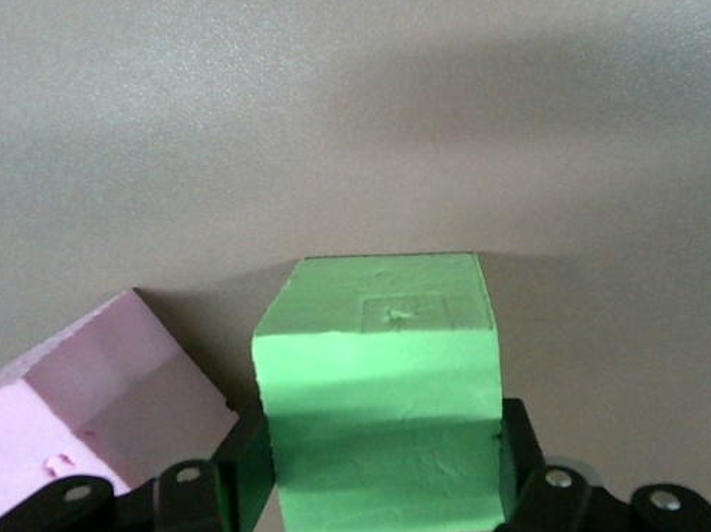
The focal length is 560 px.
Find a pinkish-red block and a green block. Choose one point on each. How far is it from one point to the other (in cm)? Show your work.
Pinkish-red block: pixel (107, 401), depth ~ 15.5 cm
Green block: pixel (376, 348), depth ~ 13.2 cm
Gap across the image ~ 8.0 cm
Depth gap = 15.5 - 13.2 = 2.3 cm
Distance = sqrt(gap across the image**2 + depth gap**2) = sqrt(8.0**2 + 2.3**2) = 8.3 cm
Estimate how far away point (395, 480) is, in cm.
14.0
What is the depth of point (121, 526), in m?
0.104
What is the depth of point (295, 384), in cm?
13.4
